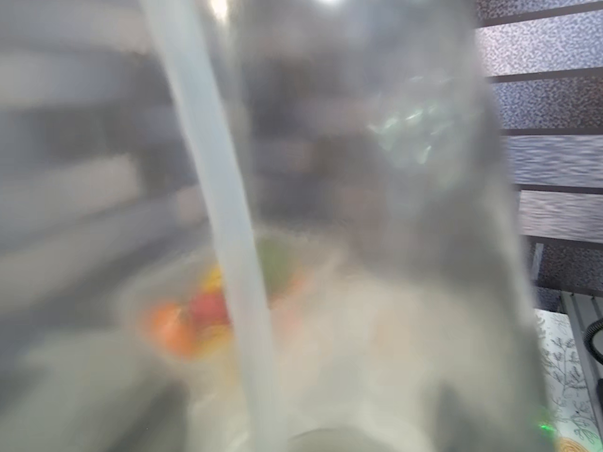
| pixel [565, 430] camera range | 14.5 inches |
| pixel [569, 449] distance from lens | 13.8 inches |
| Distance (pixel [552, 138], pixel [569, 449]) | 16.9 inches |
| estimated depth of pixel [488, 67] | 21.1 inches |
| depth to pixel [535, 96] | 20.4 inches |
